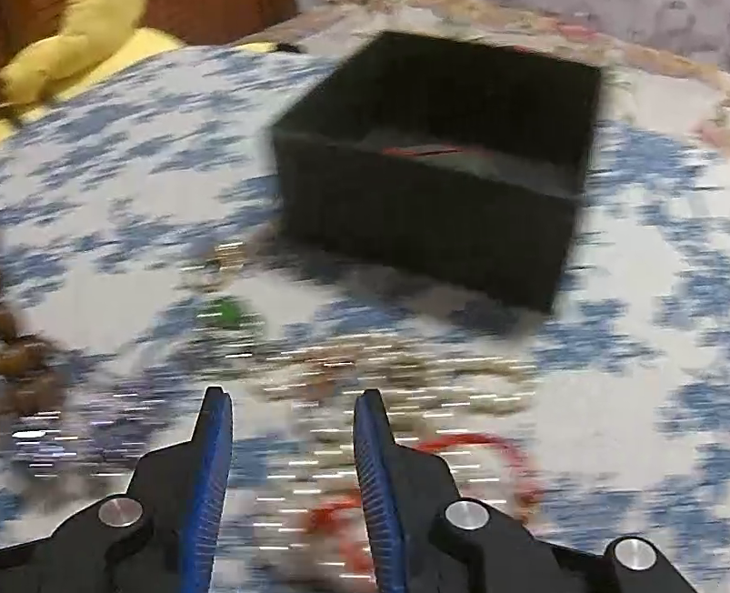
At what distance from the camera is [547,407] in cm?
18.5

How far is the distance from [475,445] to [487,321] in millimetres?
55

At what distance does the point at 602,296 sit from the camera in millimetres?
221

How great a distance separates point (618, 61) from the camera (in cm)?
110.6

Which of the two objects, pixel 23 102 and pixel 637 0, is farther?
pixel 637 0

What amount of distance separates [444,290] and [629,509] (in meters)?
0.113

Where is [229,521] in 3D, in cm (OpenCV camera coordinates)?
(-4.0, 7.0, 16.0)

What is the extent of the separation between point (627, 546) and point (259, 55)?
43.4 centimetres

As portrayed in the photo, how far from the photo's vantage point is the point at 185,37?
1070mm

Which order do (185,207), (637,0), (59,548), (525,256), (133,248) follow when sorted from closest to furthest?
(59,548) < (525,256) < (133,248) < (185,207) < (637,0)

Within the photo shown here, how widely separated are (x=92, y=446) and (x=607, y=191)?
0.872 feet

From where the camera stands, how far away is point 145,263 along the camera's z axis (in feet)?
0.799

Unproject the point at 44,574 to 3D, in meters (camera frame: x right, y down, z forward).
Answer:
(-0.041, 0.038, 0.059)

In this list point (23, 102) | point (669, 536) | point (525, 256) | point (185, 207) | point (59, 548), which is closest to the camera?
point (59, 548)

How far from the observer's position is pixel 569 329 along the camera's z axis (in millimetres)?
209

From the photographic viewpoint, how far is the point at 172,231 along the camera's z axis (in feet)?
0.853

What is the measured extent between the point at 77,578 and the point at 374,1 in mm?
1416

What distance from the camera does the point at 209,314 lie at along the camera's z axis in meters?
0.210

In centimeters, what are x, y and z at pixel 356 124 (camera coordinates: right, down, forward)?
(-0.3, -9.1, 28.9)

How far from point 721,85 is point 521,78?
3.723 ft

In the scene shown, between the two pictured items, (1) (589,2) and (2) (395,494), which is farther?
(1) (589,2)

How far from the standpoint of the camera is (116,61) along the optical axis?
62.4 cm

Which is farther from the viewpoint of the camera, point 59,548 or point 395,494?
point 395,494
